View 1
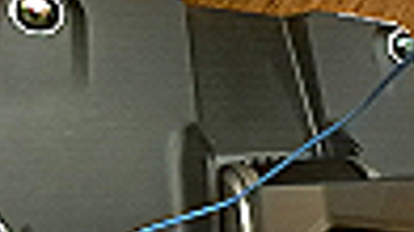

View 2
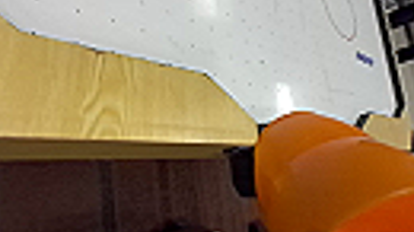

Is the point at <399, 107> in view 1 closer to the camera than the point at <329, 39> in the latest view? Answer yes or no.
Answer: No.
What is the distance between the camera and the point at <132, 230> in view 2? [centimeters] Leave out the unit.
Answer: 99
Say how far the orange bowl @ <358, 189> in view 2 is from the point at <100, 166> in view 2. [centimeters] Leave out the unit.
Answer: 95
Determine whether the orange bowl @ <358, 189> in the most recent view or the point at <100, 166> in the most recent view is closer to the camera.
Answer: orange bowl @ <358, 189> in the most recent view
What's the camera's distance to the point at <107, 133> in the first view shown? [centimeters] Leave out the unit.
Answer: 43
